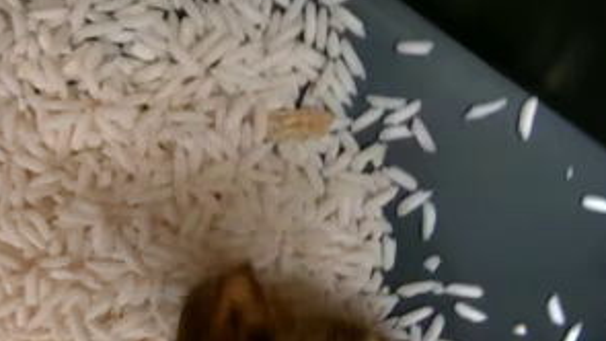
How far does pixel x=342, y=33 lie from the point of view of this shot (mm)? Digits only.
103
distance from camera to pixel x=1, y=23 (mm)? Digits only.
95
need distance pixel x=342, y=33 to pixel x=138, y=11
Use mm. Digits only.
31
What's the depth of pixel x=463, y=27 in this frame (mm)? Digits only.
105
camera to pixel x=465, y=196 distance pls
Use mm. Digits only.
114
Distance between pixel x=465, y=196 and pixel x=1, y=23 please
Use mm. Digits only.
78
Is the gap between the camera and pixel x=56, y=206 smaller than 40mm? Yes or no?
no
From the camera's point of view, is pixel x=95, y=266 more than 140mm away? Yes or no?
no
